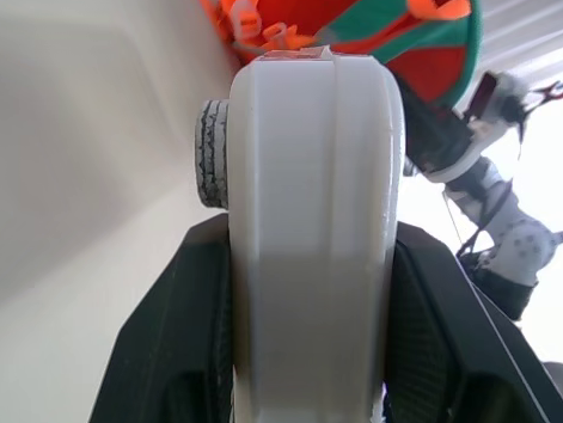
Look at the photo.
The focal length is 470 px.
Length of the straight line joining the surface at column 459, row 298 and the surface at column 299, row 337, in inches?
1.0
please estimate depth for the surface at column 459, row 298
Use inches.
2.5
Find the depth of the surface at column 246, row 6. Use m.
0.456
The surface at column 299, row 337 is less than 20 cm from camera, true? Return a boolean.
True
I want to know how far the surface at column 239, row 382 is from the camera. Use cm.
7.9
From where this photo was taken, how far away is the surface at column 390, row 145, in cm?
6.8
